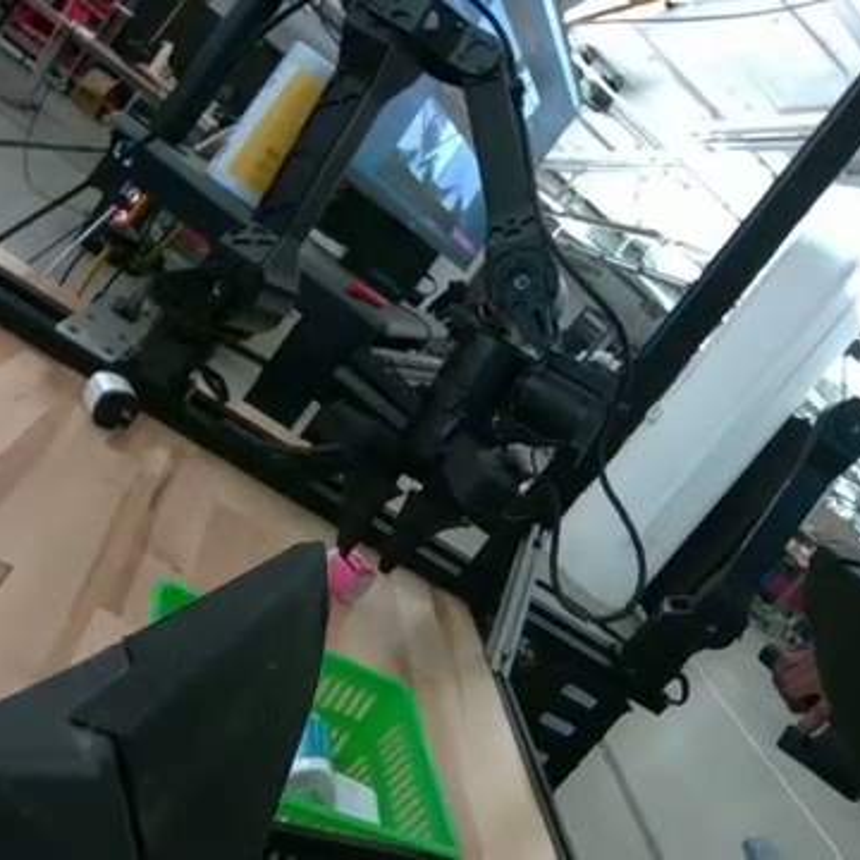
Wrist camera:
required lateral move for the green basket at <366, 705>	left
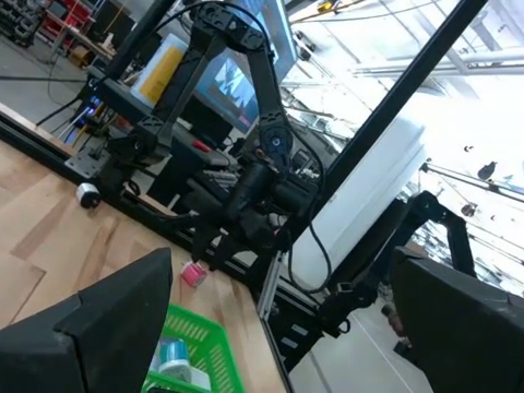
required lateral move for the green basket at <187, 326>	left
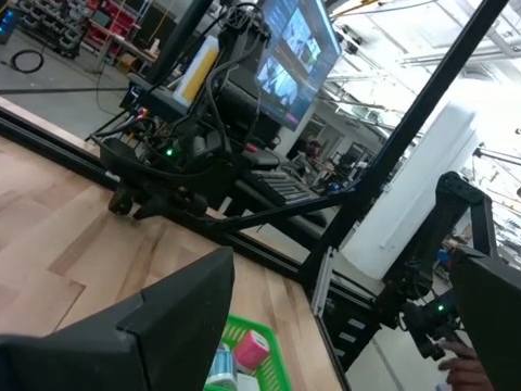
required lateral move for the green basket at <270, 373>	left
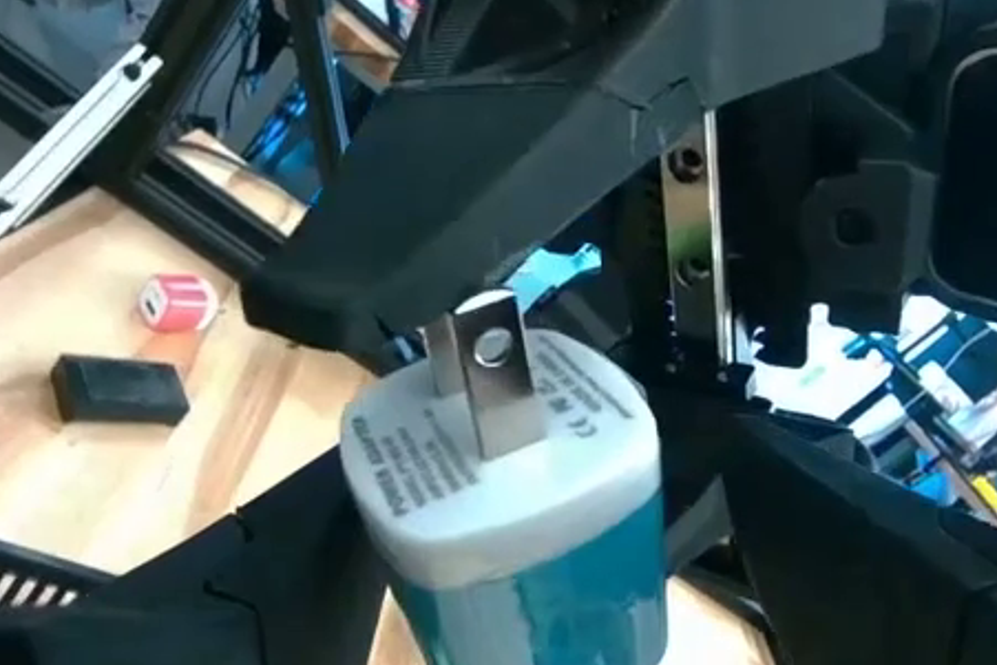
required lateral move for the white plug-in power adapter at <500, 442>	left
